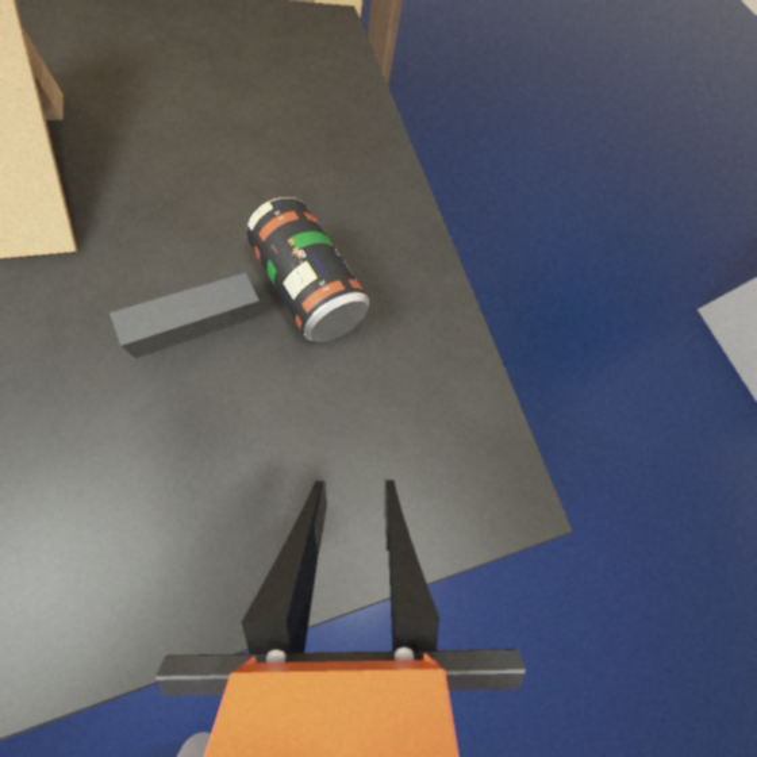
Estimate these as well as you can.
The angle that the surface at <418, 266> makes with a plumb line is 90 degrees.
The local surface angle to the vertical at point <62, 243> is 66 degrees.
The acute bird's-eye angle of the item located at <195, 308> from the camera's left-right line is 28 degrees.
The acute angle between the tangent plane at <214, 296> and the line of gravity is 90 degrees.
